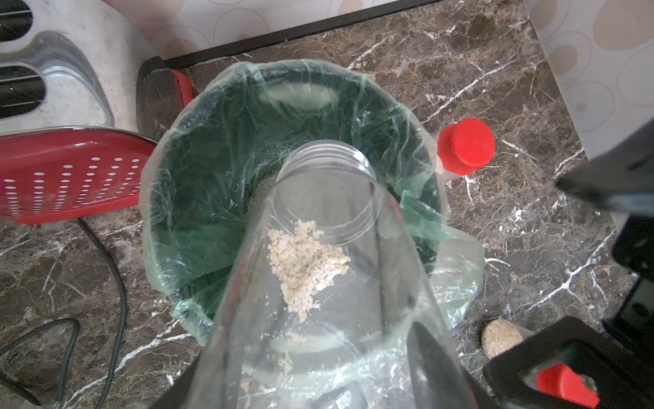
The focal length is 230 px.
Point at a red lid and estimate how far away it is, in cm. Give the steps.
Pixel: (466, 141)
Edge pixels: (455, 123), (476, 168)
Apparent size = √((476 − 455)² + (168 − 123)²) = 50 px
True size ≈ 6.3 cm
Distance = focal length × true size ÷ apparent size = 230 × 6.3 ÷ 50 = 29.0 cm
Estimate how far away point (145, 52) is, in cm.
27.9
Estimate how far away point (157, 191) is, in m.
0.14
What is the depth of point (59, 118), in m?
0.19
